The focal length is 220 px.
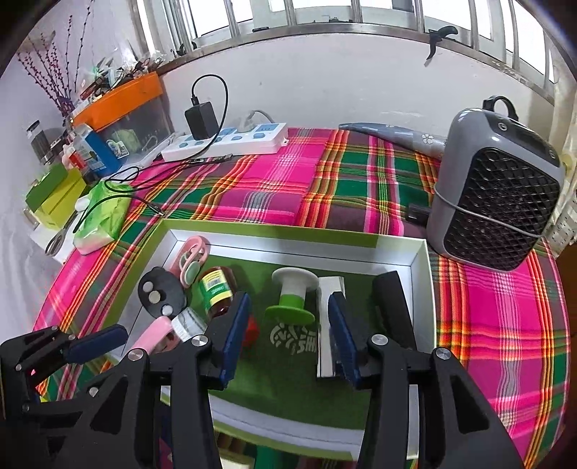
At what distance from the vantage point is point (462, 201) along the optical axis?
0.12 m

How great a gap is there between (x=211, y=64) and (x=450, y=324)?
25.58 inches

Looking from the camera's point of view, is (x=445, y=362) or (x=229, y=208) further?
(x=229, y=208)

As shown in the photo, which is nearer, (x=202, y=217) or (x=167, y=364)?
(x=167, y=364)

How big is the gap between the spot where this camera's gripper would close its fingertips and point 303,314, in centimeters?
1.2

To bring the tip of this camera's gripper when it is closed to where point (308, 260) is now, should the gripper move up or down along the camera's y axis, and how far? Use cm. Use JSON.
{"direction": "up", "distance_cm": 2.1}

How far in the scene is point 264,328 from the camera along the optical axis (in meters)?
0.15

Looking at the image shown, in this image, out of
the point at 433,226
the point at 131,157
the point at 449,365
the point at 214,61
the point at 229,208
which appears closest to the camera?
the point at 449,365

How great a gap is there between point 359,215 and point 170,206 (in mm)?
247

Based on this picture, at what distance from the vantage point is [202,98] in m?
0.47

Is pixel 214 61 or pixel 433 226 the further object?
pixel 214 61

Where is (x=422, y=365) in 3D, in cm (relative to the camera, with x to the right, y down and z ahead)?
(5.1, 4.6, 6.2)

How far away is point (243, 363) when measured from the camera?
0.453 ft

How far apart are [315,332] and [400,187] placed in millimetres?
197

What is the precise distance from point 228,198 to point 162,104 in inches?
19.73

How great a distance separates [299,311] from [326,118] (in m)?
0.47

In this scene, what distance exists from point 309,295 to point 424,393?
4.51 inches

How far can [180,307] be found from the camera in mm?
164

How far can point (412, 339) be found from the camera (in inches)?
4.17

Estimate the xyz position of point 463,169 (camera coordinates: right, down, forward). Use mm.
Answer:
(116, -47, 105)

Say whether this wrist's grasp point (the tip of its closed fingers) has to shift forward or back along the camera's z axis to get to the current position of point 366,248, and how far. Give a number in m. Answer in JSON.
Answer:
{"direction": "forward", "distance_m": 0.033}

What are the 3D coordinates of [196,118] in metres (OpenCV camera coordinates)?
(-0.161, -0.217, 0.325)

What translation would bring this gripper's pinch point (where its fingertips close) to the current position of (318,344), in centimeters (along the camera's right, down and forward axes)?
(2.0, 3.2, 0.6)

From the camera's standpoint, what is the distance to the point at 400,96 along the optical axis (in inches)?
14.37

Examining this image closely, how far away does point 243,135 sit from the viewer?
337 mm

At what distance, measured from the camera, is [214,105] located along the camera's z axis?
486mm

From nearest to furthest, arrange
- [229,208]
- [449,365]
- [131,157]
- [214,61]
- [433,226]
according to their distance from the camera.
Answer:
[449,365] → [433,226] → [229,208] → [214,61] → [131,157]
